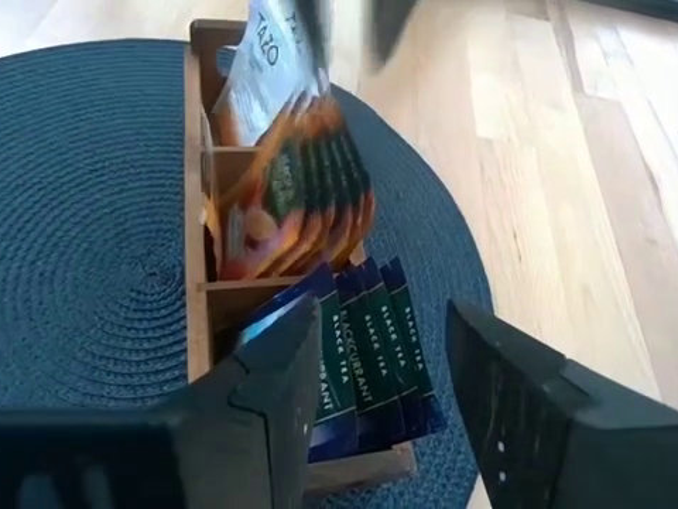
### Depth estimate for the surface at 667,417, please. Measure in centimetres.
About 5.9 cm.

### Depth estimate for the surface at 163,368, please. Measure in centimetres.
About 21.9 cm.

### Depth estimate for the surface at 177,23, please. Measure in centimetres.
About 36.2 cm.

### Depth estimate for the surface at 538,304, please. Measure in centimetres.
About 27.5 cm.

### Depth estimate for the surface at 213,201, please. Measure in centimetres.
About 22.0 cm.

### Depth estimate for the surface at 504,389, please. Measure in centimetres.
About 7.6 cm.

